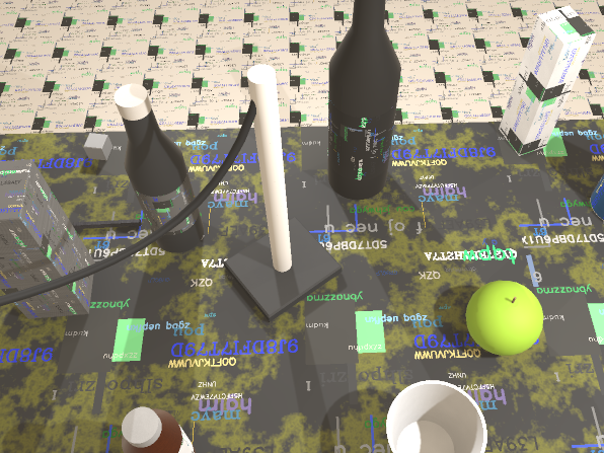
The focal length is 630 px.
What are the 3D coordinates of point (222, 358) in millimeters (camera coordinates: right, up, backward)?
(-86, -143, -690)

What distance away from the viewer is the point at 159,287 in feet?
2.43

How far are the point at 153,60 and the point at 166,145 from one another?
1.61m

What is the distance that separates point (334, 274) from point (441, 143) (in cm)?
25.1

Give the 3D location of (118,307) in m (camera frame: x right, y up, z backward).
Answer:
(-0.208, -0.092, -0.728)

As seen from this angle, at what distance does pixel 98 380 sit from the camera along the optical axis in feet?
2.23

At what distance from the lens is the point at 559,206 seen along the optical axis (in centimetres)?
78.5

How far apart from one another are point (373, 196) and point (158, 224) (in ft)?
0.88

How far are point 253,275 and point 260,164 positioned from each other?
0.630ft

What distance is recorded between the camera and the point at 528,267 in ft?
2.43

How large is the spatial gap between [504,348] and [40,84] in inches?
74.21

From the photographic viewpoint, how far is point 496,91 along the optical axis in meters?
2.02

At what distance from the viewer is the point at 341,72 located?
644mm

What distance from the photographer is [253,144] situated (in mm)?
854

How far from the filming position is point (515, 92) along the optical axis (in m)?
0.79

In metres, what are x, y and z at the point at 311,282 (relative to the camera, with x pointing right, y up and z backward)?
(0.011, -0.063, -0.721)

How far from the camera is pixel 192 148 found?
0.85 metres
